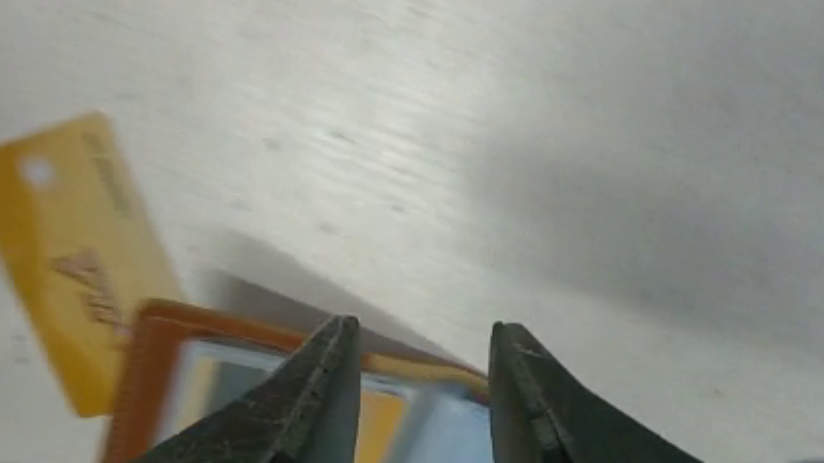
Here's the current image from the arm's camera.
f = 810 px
To be in line with the gold card at 56,200, the fingertips should slide 10 centimetres left.
